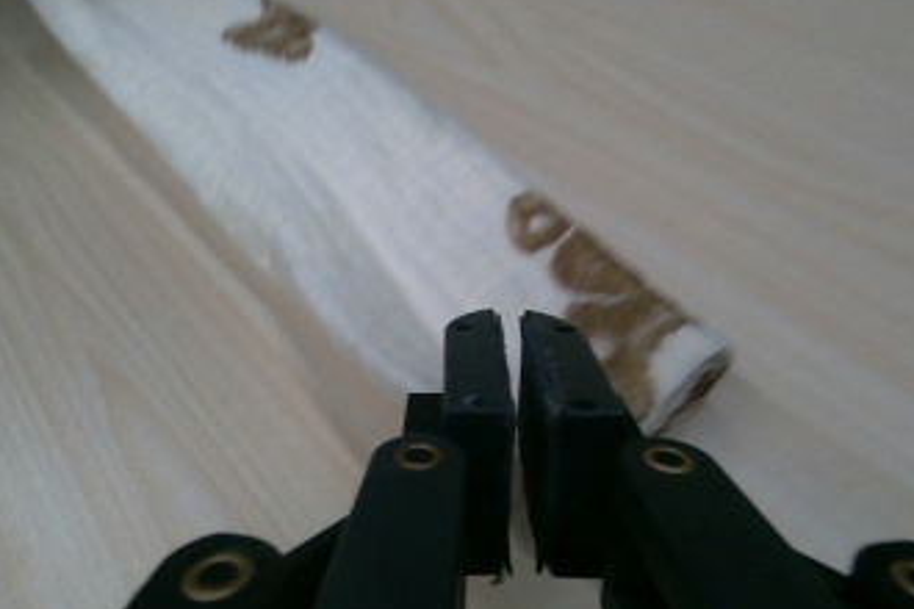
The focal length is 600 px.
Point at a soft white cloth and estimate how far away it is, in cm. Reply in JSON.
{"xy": [372, 208], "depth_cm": 17.2}
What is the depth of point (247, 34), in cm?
21.8
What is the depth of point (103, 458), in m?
0.154
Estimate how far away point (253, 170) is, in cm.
18.6
